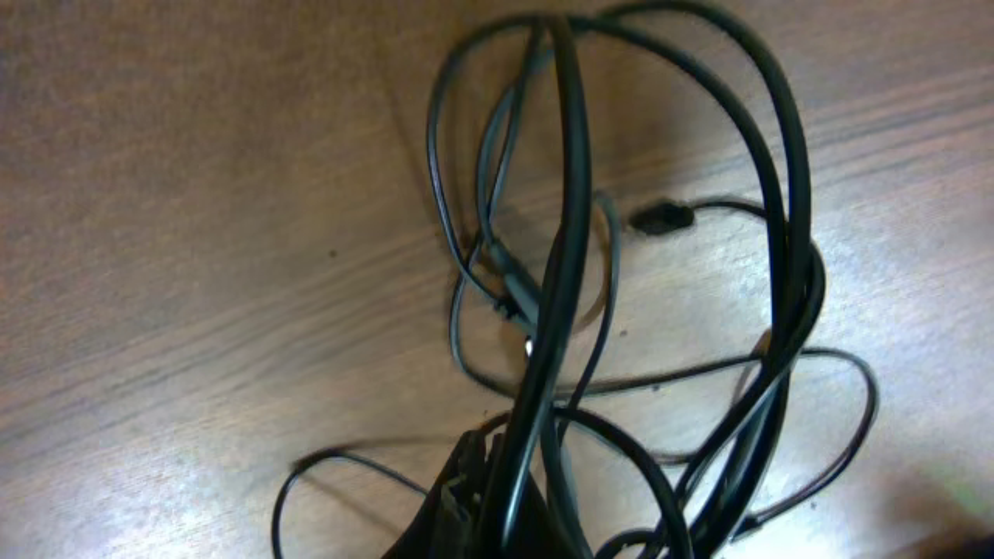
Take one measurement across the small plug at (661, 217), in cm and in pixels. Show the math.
Real size ~ 2.8 cm
Endpoints: (632, 227), (691, 209)
Apparent size = sqrt((691 - 632)**2 + (227 - 209)**2) = 62 px
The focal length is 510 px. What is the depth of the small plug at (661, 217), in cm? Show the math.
Distance = focal length * real size / apparent size = 510 * 2.8 / 62 = 23.0 cm
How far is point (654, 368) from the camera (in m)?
0.246
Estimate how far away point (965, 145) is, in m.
0.237
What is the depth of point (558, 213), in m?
0.207
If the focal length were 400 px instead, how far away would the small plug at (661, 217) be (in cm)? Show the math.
Distance = focal length * real size / apparent size = 400 * 2.8 / 62 = 18.1 cm
